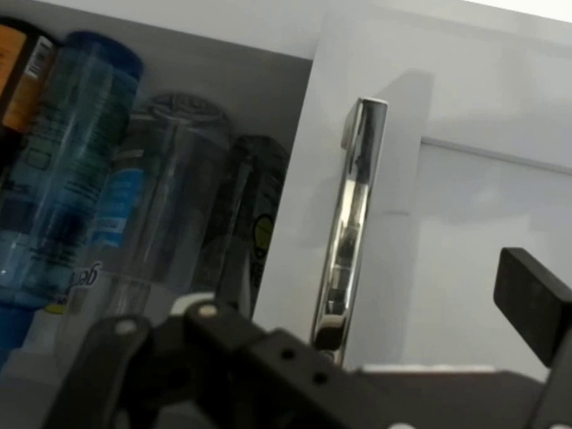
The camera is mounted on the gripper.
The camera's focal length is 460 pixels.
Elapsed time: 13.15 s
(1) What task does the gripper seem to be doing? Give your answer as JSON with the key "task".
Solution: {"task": "opening or closing a drawer that holds bottles"}
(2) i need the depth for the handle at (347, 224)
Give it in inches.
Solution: The handle at (347, 224) has a depth from the camera of 7 inches.
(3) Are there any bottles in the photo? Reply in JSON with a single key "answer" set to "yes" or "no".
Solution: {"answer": "yes"}
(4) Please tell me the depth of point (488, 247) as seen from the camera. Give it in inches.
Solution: The distance between the lens and point (488, 247) is 8 inches.
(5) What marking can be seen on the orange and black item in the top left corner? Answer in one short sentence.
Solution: It has a barcode on it.
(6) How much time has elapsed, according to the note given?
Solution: 13.15 s
